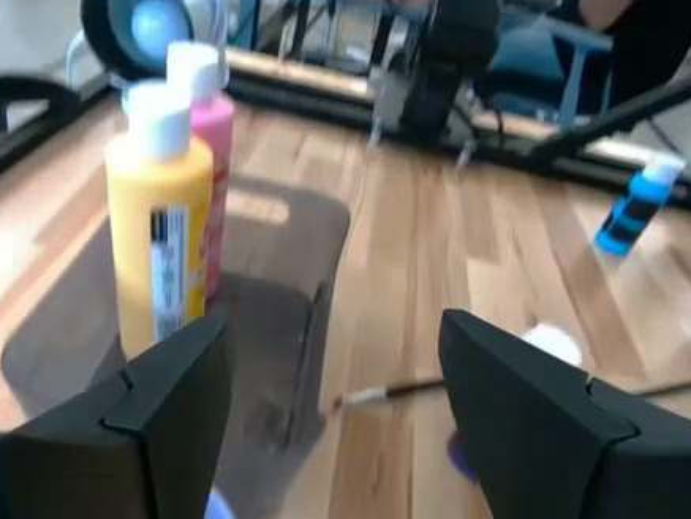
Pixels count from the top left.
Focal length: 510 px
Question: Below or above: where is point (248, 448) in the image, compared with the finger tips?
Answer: Below.

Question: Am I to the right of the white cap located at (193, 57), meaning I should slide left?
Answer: Yes.

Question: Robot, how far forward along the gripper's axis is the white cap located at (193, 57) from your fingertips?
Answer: 195mm.

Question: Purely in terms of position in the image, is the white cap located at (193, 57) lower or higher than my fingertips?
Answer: Higher.

